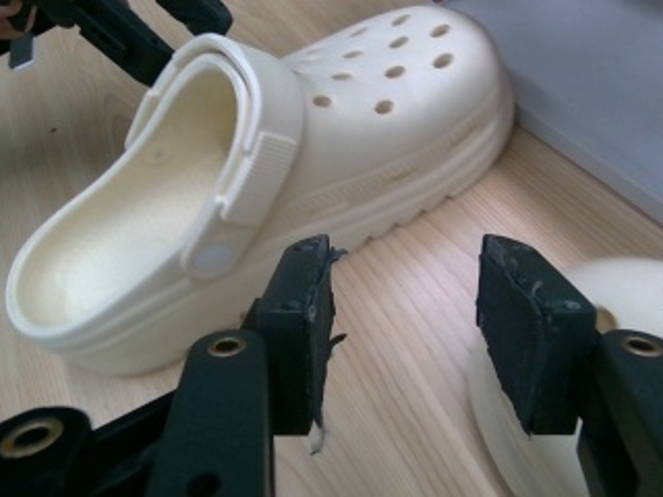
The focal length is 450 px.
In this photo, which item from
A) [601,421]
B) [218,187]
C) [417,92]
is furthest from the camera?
[417,92]

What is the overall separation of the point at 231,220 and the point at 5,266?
0.690ft

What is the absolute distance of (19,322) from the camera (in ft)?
0.66

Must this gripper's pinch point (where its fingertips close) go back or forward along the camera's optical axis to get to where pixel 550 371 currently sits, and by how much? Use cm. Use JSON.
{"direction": "back", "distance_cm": 3.9}

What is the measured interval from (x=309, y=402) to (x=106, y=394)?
0.20m

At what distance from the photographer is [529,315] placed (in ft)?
0.24

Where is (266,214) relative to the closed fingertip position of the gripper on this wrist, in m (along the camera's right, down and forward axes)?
(-0.044, -0.020, 0.068)

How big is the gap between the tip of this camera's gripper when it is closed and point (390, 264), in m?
0.12

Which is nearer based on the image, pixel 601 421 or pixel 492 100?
pixel 601 421

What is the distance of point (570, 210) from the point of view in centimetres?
21.3

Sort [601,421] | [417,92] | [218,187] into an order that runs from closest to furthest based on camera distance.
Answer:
[601,421]
[218,187]
[417,92]

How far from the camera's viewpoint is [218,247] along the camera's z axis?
0.18m

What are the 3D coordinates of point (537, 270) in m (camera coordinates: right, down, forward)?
(0.039, 0.004, 0.081)

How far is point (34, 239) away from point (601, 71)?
30.5 centimetres

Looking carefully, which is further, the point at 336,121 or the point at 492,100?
the point at 492,100

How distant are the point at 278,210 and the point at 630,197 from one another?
0.17 m

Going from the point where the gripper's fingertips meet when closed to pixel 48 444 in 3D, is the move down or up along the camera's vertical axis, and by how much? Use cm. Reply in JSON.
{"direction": "down", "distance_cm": 1.8}

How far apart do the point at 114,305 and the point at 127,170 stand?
0.07 m

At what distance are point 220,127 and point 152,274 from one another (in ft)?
0.26

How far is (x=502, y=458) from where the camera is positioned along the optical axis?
0.545 ft

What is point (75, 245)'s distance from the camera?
23.2cm

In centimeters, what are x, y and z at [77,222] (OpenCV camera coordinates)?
(-12.3, -1.3, 23.0)

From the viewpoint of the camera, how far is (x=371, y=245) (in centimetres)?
23.4

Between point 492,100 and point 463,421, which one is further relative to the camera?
point 492,100

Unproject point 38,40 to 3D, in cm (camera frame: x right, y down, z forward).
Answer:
(-26.7, -19.1, 43.4)

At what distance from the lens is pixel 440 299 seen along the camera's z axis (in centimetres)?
20.9

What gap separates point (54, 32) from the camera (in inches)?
17.16
